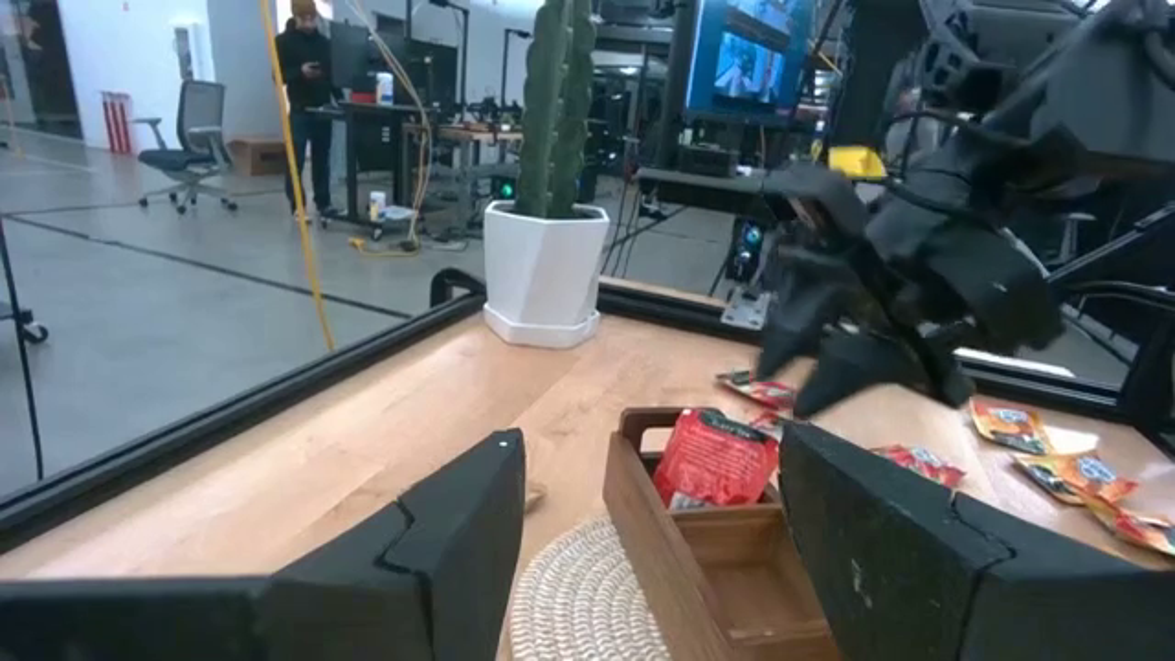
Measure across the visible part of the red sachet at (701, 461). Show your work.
Actual size ≈ 5.9 cm
Opposite edges: (667, 445), (763, 491)
Size in pixels = sqrt((763 - 667)^2 + (491 - 445)^2) = 106 px
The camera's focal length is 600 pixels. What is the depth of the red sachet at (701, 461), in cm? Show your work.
Depth = focal length * actual size / size in pixels = 600 * 5.9 / 106 = 33.4 cm
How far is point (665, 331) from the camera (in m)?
0.728
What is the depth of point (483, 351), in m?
0.607
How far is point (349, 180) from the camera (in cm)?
450.0
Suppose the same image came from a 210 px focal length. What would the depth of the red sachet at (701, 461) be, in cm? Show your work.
Depth = focal length * actual size / size in pixels = 210 * 5.9 / 106 = 11.7 cm
